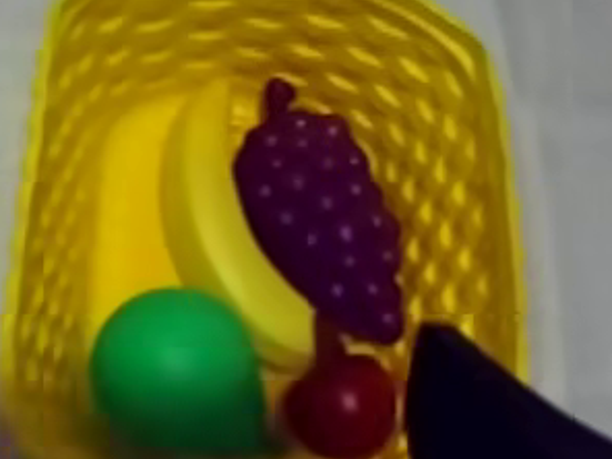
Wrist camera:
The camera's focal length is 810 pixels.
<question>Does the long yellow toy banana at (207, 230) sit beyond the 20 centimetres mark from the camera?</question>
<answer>Yes.</answer>
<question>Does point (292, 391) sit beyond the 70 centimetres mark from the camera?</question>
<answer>No.</answer>
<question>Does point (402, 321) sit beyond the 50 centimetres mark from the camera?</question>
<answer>No.</answer>
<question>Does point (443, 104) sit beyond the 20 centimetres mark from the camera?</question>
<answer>Yes.</answer>
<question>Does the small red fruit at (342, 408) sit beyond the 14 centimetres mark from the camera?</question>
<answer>Yes.</answer>
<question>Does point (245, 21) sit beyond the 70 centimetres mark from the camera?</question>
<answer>No.</answer>
